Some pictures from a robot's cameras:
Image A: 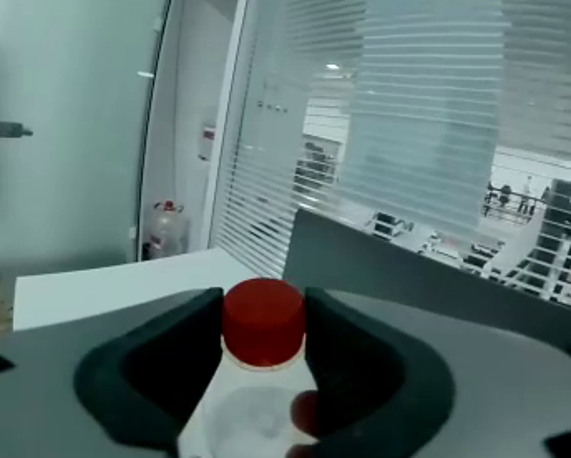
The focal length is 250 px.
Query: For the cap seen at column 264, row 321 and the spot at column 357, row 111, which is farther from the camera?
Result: The spot at column 357, row 111
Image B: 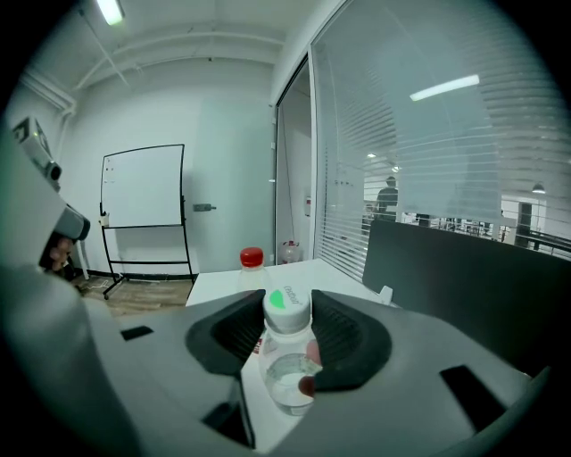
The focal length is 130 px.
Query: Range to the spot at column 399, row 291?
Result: 11.8 inches
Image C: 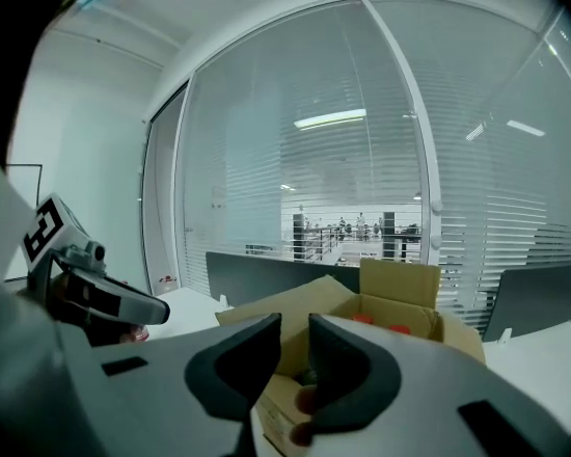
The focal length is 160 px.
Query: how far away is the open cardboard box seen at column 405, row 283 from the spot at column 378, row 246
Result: 7.6 inches
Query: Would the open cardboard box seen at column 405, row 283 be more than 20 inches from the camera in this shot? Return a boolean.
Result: False
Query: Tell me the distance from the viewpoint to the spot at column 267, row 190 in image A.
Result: 28.9 inches
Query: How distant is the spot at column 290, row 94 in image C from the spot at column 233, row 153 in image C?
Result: 14.4 inches
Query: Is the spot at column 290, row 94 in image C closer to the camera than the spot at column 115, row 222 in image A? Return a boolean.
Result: True
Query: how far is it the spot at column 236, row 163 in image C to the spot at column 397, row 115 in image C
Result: 25.9 inches
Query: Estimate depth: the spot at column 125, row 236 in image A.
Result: 59.7 inches
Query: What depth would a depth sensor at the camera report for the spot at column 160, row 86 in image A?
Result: 52.3 inches
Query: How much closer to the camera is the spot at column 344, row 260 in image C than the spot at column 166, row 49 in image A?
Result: 30.9 inches
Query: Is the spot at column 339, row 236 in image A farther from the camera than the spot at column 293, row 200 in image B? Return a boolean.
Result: False
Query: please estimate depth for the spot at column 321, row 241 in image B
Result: 29.0 inches
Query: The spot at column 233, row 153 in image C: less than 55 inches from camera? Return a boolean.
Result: True
